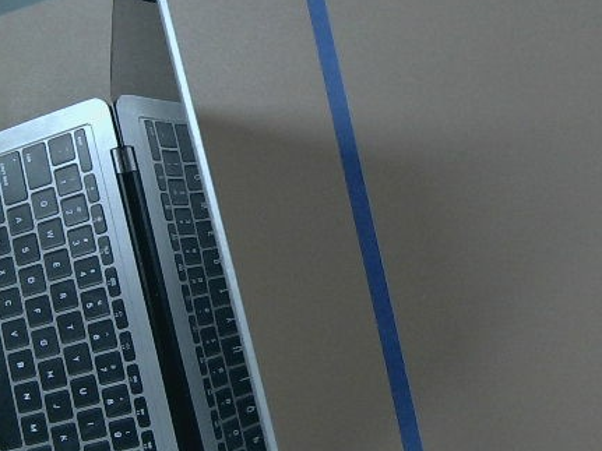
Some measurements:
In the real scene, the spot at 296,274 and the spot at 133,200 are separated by 10.3 cm, point to point.
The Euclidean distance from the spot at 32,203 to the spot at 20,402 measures 11.9 cm.
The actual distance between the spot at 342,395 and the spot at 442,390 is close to 5.3 cm.
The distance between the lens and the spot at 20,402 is 38.9 cm.
